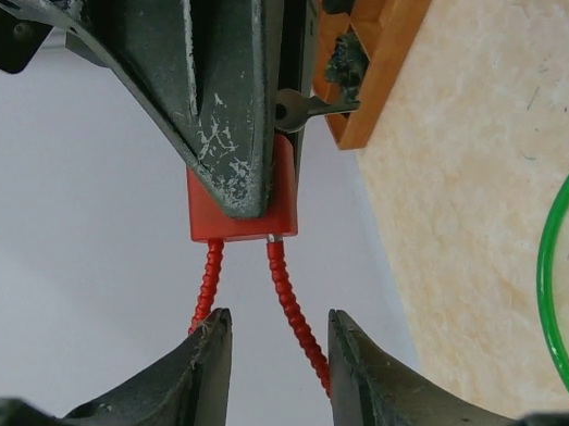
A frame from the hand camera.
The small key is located 6.8 centimetres from the end effector's fingertips.
